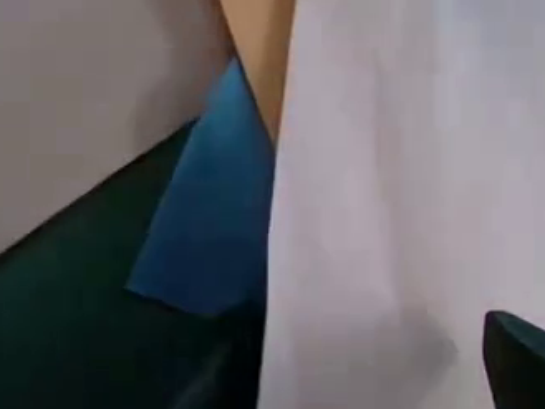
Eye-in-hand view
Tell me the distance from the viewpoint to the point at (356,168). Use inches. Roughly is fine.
4 in
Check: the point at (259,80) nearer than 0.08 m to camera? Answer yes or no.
no
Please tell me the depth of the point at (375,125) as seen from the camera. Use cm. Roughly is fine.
12 cm
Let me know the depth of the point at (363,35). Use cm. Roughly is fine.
12 cm
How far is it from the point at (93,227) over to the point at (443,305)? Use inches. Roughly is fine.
3 in
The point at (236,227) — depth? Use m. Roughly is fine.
0.10 m
